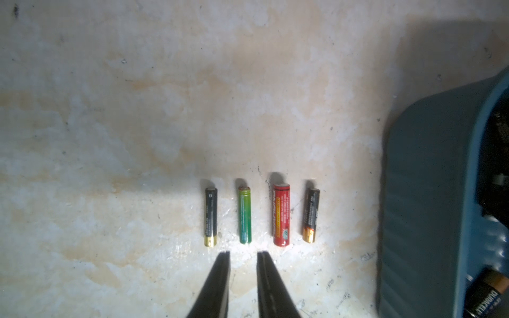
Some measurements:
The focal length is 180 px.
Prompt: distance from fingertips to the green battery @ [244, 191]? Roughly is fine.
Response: 2 in

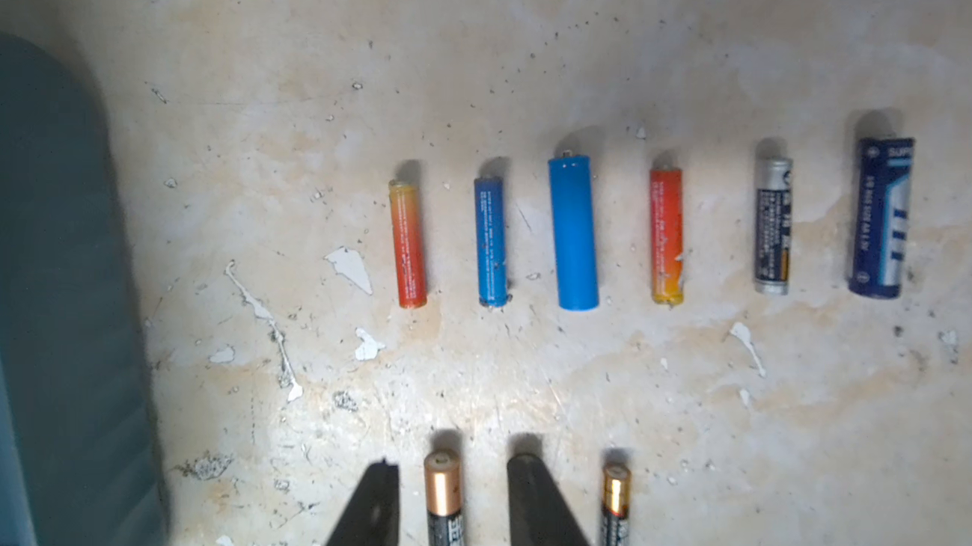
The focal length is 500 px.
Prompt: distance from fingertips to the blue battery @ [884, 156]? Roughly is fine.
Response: 7 in

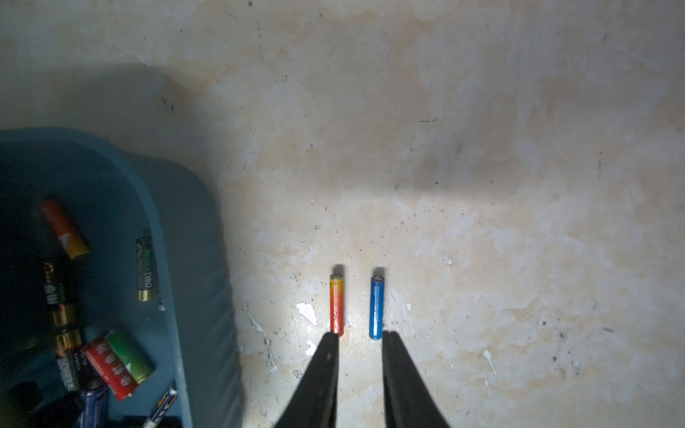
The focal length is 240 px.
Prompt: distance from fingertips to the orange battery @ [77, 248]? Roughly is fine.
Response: 9 in

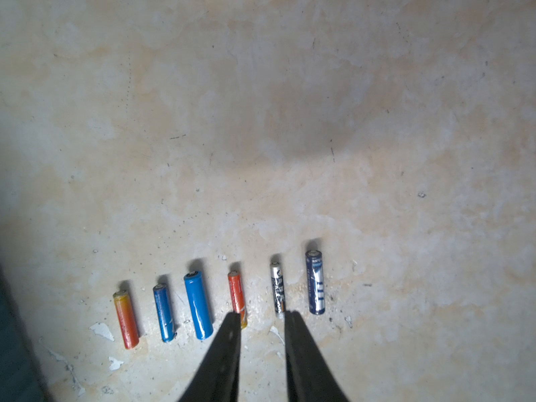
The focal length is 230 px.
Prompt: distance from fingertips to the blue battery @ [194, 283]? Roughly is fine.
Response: 4 in

